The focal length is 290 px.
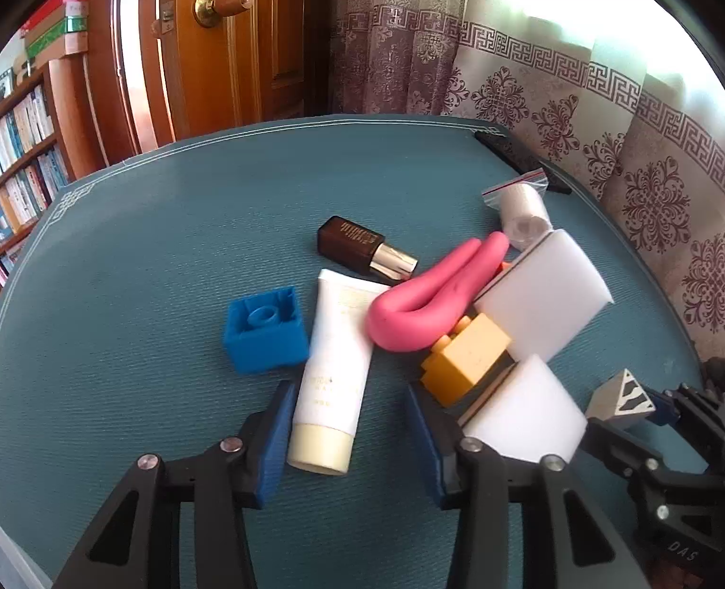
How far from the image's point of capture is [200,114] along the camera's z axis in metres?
0.337

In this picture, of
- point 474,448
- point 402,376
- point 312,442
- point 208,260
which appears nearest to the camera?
point 474,448

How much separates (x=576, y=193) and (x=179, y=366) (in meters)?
0.471

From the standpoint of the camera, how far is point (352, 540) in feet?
0.272

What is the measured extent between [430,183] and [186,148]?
0.996ft

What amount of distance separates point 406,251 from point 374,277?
0.036 metres

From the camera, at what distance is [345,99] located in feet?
1.842

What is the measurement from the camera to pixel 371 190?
234mm

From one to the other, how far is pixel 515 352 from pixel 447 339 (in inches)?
1.38

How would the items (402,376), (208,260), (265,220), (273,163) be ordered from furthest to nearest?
(273,163) > (265,220) > (208,260) > (402,376)

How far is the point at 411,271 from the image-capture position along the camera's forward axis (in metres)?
0.155

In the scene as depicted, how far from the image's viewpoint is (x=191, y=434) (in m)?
0.102

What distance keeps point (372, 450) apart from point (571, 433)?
88mm

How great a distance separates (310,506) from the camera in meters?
0.091

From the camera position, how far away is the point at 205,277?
6.30 inches

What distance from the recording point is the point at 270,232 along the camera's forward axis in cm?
18.9

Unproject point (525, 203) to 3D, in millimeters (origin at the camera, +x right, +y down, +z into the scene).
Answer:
(116, -67, 179)

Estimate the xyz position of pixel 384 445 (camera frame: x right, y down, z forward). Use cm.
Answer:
(1.0, 6.3, 11.1)

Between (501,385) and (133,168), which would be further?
(133,168)

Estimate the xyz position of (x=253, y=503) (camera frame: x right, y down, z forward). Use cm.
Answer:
(-2.8, 5.5, 5.8)

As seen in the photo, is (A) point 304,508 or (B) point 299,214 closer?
(A) point 304,508

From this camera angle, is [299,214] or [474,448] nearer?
[474,448]

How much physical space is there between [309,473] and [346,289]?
8.5cm
